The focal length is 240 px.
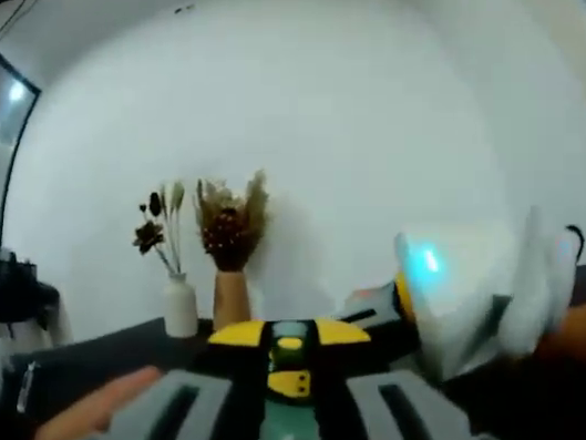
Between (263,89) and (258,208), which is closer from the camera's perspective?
(258,208)

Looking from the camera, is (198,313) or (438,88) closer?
(198,313)

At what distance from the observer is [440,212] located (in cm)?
58.9

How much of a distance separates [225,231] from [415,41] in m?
1.095

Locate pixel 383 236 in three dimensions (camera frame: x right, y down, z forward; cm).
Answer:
(24.2, 4.6, 58.9)

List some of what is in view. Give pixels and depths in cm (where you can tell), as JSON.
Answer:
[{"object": "dark tabletop", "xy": [104, 356]}, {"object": "green dustpan", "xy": [286, 427]}, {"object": "white vase", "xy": [182, 308], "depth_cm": 41.5}]

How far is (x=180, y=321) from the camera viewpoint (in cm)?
40.5

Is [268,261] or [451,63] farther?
[451,63]

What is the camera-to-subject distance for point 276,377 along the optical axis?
13.6 cm

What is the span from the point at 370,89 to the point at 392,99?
8.2 centimetres

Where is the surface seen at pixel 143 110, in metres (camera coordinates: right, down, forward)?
(-0.588, -0.423, 0.699)

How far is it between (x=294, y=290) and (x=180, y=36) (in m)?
1.235

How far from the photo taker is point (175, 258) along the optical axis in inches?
17.63

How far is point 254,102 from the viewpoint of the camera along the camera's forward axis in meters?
0.672

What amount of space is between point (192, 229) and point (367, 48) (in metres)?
0.914

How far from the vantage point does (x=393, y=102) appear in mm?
650

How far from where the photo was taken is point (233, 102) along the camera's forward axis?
2.219 ft

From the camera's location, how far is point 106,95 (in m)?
0.738
